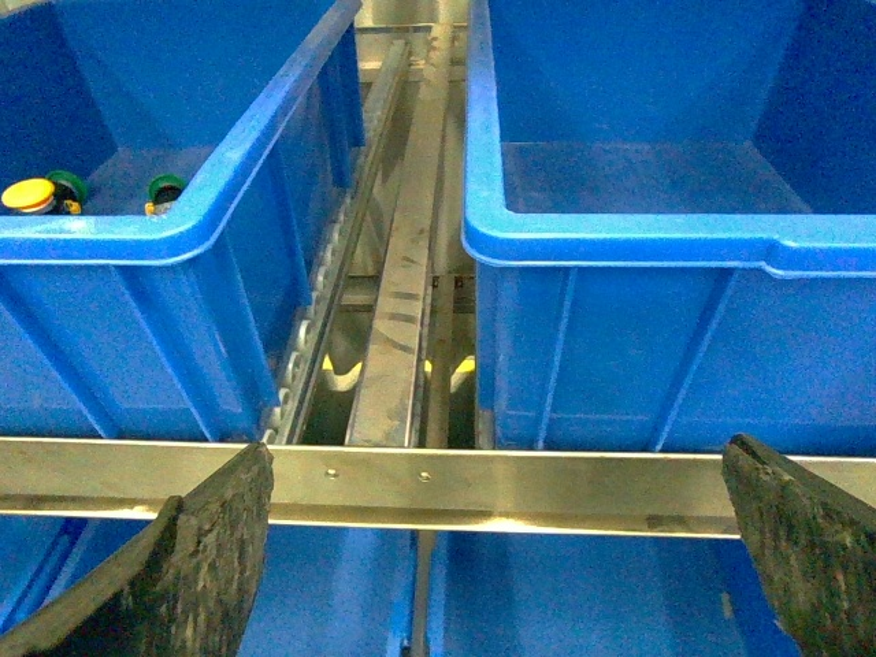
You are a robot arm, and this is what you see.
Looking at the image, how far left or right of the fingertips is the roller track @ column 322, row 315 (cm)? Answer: left 9.3
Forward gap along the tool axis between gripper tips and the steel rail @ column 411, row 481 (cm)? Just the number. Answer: 14.9
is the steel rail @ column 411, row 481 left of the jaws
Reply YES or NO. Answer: YES
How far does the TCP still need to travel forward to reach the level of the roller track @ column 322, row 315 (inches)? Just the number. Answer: 11.3
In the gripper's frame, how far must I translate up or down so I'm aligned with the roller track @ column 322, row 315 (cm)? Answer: down 12.3
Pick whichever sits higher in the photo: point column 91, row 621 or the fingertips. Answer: the fingertips
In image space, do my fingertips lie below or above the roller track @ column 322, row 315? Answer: below
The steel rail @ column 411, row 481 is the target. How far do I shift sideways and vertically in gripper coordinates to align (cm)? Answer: left 2.2; down 15.6
